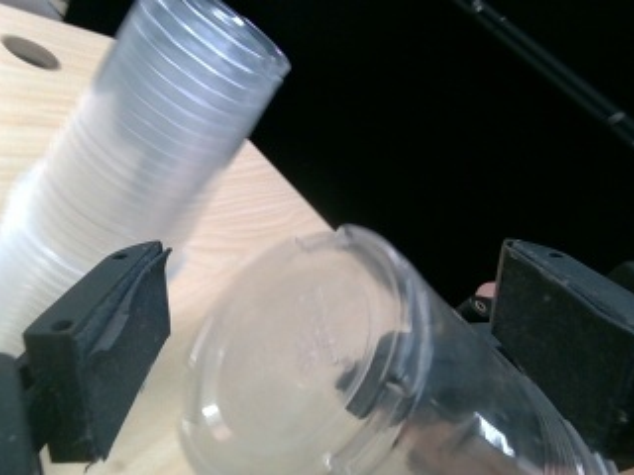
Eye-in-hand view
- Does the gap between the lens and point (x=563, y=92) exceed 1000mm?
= no
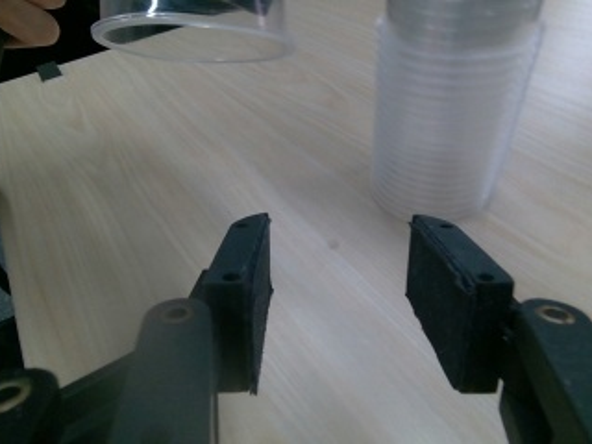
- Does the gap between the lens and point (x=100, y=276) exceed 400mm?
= no
